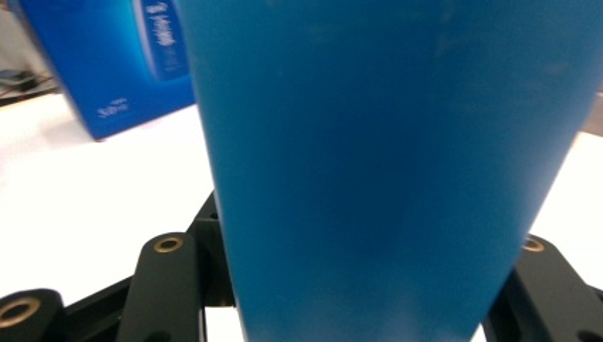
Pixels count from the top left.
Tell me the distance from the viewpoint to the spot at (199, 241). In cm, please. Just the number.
8
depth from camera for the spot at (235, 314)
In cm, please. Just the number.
20
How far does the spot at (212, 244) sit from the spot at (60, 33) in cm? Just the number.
37
